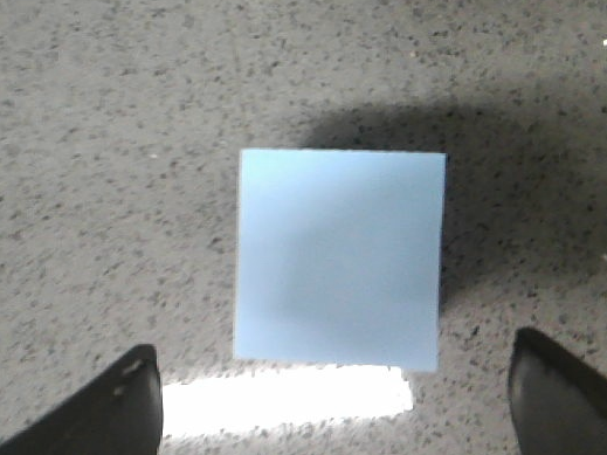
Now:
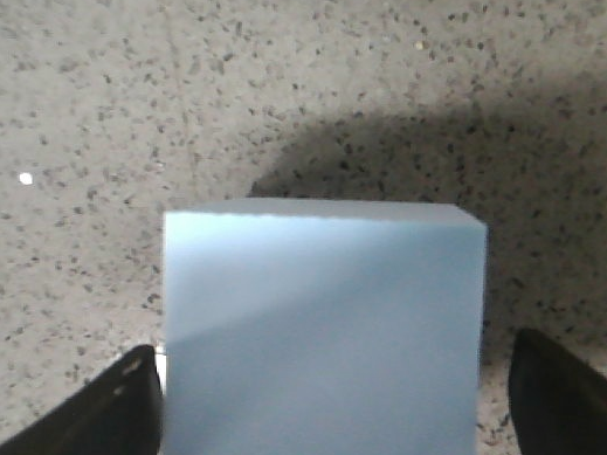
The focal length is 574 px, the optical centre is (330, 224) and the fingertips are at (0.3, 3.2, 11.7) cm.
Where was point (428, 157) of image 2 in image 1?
[419, 134]
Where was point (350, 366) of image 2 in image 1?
[357, 247]
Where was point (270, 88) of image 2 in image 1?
[305, 85]
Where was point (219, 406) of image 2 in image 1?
[273, 272]
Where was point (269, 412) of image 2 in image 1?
[305, 275]
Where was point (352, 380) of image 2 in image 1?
[359, 256]
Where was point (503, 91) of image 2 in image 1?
[473, 86]
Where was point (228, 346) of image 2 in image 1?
[280, 234]
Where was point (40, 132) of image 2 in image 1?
[138, 119]
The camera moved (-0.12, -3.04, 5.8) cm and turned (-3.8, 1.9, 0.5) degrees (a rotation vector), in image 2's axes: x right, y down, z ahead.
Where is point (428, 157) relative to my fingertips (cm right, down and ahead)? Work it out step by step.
Match in image 1: (419, 134)
Lens distortion: small
With the camera's turn undone = (419, 134) rotated by (3.8, -1.9, -0.5) degrees = (400, 94)
Parallax in y = 94 - 157 = -63 px
Pixels from centre = 94 - 224 = -130 px
Depth = (focal length * move down - pixels from centre * move ahead) / parallax = (574 * (-3.04) - (-130) * 5.8) / (-63) = (-1744.96 - (-754)) / (-63) = -990.96 / (-63) = 15.7 cm
Right of the camera = (x - centre x) * depth / focal length = (428 - 330) * 15.7 / 574 = 2.7 cm
Down from the camera = (y - centre y) * depth / focal length = (157 - 224) * 15.7 / 574 = -1.8 cm
Offset = (right, down, depth) - fingertips = (2.7, -1.8, 15.7) - (0.3, 3.2, 11.7) = (2.4, -5.0, 4.0) cm
Between the fingers? no
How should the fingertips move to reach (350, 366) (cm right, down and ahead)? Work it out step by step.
Match in image 1: (357, 247)
Lens distortion: small
With the camera's turn undone = (357, 247) rotated by (3.8, -1.9, -0.5) degrees = (338, 209)
Parallax in y = 209 - 366 = -157 px
Pixels from centre = 209 - 224 = -15 px
Depth = (focal length * move down - pixels from centre * move ahead) / parallax = (574 * (-3.04) - (-15) * 5.8) / (-157) = (-1744.96 - (-87)) / (-157) = -1657.96 / (-157) = 10.6 cm
Right of the camera = (x - centre x) * depth / focal length = (350 - 330) * 10.6 / 574 = 0.4 cm
Down from the camera = (y - centre y) * depth / focal length = (366 - 224) * 10.6 / 574 = 2.6 cm
Offset = (right, down, depth) - fingertips = (0.4, 2.6, 10.6) - (0.3, 3.2, 11.7) = (0.1, -0.6, -1.1) cm
Between the fingers? yes
